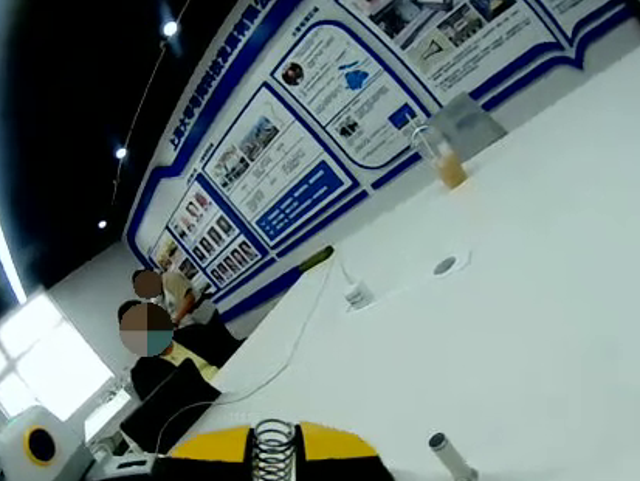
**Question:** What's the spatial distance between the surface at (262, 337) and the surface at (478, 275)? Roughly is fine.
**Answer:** 2 ft.

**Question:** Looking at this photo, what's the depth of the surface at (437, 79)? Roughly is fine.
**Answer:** 6 ft.

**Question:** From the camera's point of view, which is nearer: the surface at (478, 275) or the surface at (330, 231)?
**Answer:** The surface at (478, 275).

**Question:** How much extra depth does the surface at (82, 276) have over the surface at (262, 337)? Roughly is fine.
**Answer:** 10 ft.

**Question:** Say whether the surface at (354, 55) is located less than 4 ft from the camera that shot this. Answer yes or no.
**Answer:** No.

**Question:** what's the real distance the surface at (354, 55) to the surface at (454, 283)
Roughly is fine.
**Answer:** 6 ft.

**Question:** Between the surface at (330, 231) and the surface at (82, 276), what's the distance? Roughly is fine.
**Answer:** 13 ft.

